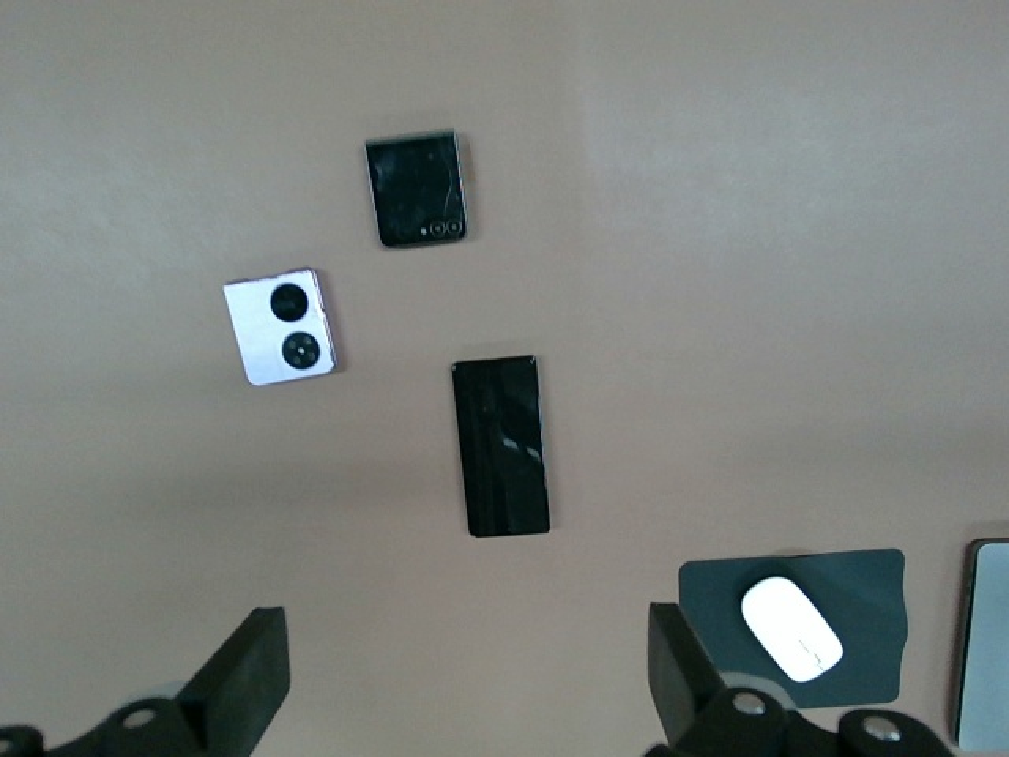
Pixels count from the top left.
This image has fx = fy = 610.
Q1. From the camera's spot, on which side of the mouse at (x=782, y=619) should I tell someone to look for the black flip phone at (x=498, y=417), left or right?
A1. left

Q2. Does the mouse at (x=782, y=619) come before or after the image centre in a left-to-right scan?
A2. after

